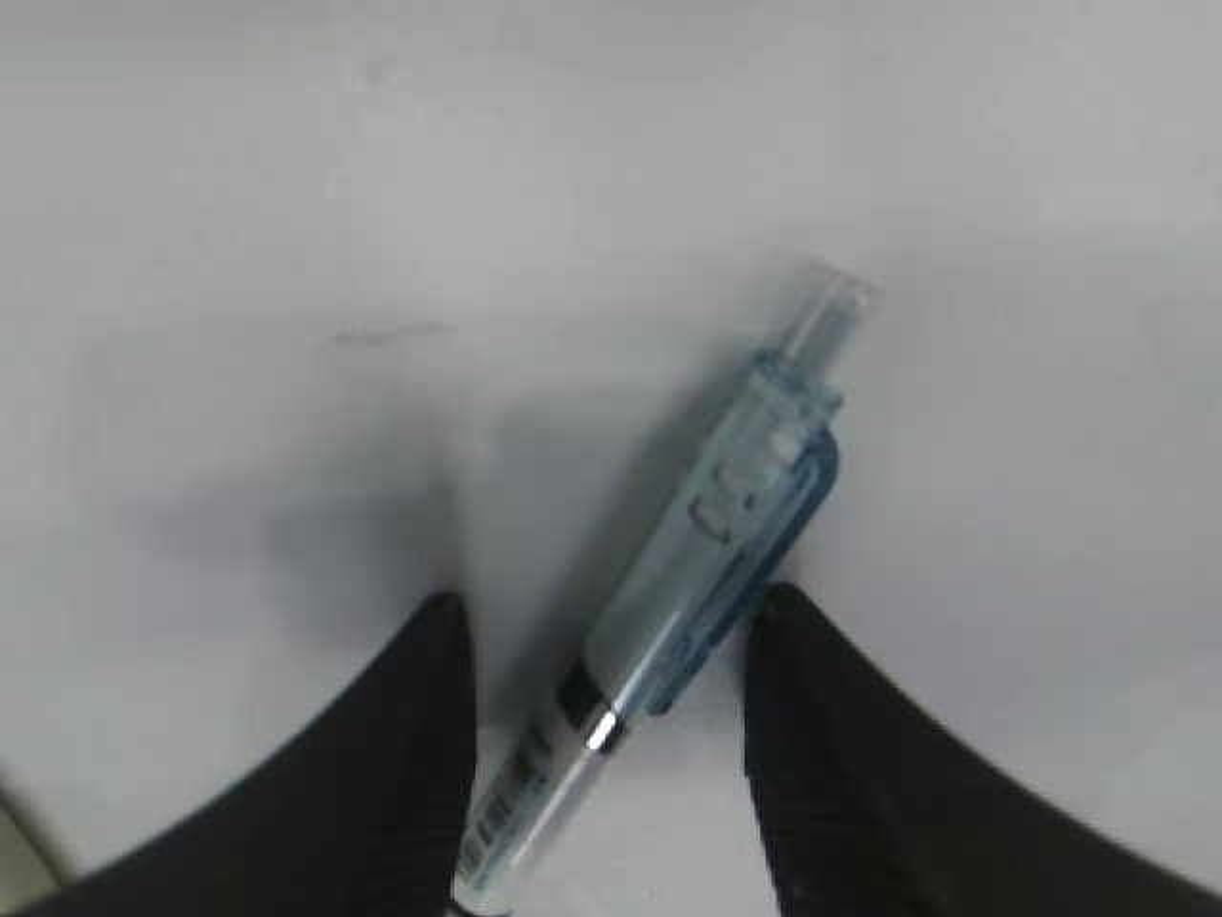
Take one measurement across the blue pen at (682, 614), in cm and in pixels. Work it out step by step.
True size ≈ 1.4 cm
Edge pixels: (623, 578), (722, 639)
Apparent size = √((722 - 623)² + (639 - 578)²) = 116 px
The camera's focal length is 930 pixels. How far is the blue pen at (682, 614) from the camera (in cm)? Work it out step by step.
Distance from the camera = focal length × true size / apparent size = 930 × 1.4 / 116 = 11.2 cm
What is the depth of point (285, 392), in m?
0.107
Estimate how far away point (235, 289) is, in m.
0.102
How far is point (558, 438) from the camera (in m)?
0.108
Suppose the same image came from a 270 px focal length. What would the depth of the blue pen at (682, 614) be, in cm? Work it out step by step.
Distance from the camera = focal length × true size / apparent size = 270 × 1.4 / 116 = 3.3 cm
